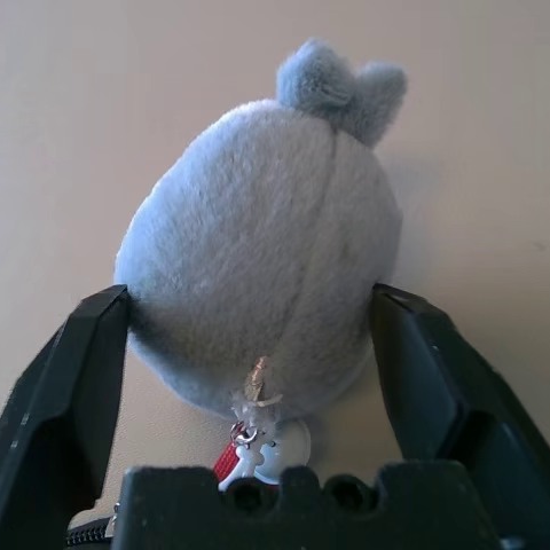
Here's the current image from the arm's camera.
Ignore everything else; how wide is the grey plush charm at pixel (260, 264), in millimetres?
67 millimetres.
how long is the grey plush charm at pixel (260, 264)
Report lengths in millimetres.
97 millimetres.
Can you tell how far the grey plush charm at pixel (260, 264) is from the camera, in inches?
4.3 inches.
